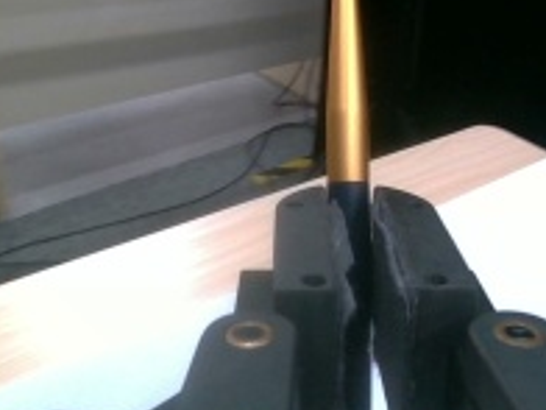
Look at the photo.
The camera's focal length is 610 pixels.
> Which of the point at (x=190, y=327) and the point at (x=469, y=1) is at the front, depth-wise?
the point at (x=190, y=327)
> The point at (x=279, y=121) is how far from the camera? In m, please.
2.11 meters
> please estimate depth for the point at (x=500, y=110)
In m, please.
1.29 meters
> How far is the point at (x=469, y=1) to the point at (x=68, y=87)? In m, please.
0.93 meters
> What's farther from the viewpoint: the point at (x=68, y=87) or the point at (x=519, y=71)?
the point at (x=68, y=87)
